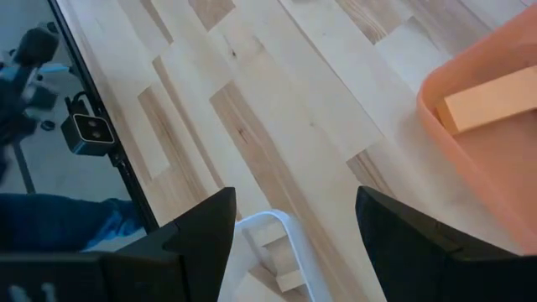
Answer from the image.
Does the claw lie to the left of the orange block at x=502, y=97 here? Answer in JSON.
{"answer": true}

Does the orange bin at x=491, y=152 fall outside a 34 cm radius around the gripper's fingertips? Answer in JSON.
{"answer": false}

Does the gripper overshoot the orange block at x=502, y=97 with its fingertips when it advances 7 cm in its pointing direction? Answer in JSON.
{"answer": false}

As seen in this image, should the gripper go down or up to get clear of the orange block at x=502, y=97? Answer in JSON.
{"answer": "down"}

